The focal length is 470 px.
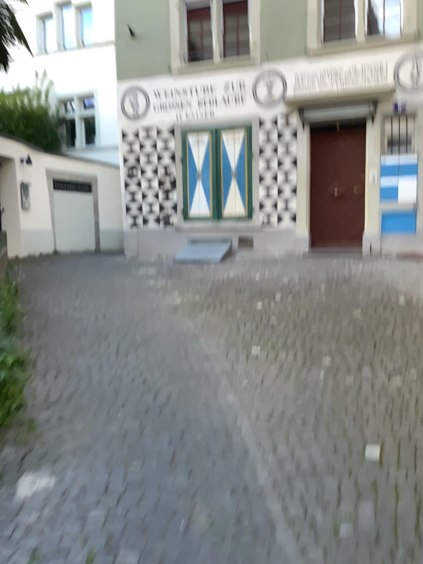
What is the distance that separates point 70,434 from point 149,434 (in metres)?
0.42

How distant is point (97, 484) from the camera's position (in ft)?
6.84

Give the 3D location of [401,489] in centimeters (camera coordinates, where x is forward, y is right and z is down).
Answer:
(206, 83, 94)

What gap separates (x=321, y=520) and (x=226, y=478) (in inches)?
18.6

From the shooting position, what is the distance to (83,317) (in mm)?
4906

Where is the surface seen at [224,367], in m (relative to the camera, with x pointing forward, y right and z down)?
(3.57, 0.11, 0.70)

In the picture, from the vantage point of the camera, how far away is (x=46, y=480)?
210cm

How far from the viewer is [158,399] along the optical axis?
3004 millimetres

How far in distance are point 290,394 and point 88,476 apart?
1.42 meters

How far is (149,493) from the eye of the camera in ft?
6.72

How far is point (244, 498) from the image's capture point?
2.05m

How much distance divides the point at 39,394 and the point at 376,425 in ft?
6.68

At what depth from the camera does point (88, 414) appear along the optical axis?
275 centimetres

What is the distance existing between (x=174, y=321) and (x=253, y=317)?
0.83 metres

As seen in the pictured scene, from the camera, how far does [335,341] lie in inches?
157

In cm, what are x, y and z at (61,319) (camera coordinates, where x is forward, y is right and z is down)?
(478, -152, 44)

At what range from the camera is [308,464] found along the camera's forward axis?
7.50 feet

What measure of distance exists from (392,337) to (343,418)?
1.57m
